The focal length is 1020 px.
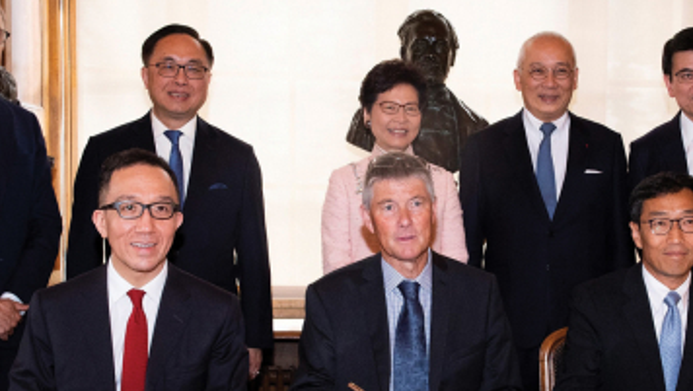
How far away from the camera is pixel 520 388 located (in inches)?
88.4

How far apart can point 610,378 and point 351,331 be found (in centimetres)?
59

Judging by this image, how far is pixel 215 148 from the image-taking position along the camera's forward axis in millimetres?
3227

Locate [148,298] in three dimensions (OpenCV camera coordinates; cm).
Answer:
(-41, 22, 217)

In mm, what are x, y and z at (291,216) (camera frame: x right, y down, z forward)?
(-242, 95, 4551)

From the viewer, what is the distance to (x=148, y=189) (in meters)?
2.16

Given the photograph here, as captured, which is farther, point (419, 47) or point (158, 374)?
point (419, 47)

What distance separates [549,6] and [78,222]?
239 centimetres

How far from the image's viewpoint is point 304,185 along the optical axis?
4539 mm

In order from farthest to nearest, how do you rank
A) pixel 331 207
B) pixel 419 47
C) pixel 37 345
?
pixel 419 47, pixel 331 207, pixel 37 345

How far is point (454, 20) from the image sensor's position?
4541 mm

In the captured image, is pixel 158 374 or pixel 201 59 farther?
pixel 201 59

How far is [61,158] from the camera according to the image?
4455 millimetres

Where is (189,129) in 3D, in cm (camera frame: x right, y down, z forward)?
(-48, -21, 325)

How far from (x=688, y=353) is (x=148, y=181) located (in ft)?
4.00

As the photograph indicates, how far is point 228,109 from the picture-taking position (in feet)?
14.8

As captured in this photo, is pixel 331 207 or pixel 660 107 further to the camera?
pixel 660 107

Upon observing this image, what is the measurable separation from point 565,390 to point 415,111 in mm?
1167

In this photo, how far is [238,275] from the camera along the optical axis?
328 cm

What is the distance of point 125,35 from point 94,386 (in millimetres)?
2665

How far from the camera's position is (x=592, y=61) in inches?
179

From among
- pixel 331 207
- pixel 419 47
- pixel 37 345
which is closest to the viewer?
pixel 37 345

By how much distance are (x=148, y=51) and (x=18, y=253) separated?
2.41ft
